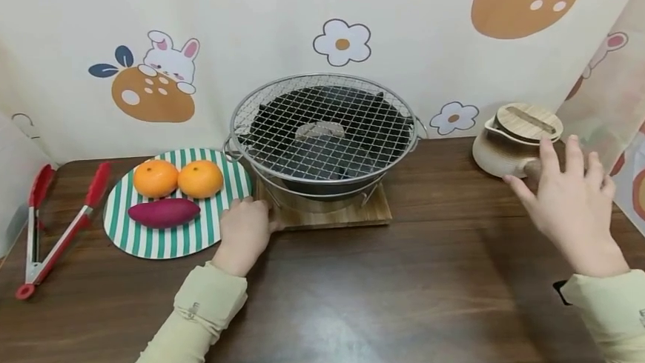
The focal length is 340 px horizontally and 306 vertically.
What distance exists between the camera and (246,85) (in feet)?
1.833

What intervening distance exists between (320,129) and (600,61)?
47.4 cm

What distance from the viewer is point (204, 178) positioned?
56.8 centimetres

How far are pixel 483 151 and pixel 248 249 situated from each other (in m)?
0.456

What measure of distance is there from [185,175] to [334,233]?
269 mm

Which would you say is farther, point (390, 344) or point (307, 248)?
point (307, 248)

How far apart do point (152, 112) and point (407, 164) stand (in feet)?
1.555

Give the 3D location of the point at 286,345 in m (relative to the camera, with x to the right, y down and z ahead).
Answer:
(-0.047, 0.233, 0.459)

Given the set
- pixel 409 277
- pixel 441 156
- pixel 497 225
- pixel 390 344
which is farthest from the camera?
pixel 441 156

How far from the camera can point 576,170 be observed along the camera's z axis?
0.431 m

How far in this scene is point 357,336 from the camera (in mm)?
469

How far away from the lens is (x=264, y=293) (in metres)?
0.500

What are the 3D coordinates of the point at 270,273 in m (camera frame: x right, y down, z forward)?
(-0.078, 0.152, 0.523)

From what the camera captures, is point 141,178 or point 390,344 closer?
point 390,344

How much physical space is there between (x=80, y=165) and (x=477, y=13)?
0.754 meters

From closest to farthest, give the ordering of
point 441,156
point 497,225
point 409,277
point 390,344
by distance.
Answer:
point 390,344 < point 409,277 < point 497,225 < point 441,156

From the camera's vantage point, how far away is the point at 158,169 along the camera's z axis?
56.3cm

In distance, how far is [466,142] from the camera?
27.89 inches

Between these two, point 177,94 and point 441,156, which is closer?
point 177,94

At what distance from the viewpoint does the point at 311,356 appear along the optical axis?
450 millimetres

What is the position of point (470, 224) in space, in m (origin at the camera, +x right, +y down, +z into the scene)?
(0.239, 0.076, 0.582)

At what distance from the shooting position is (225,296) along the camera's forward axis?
1.243 ft

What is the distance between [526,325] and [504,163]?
0.903 ft
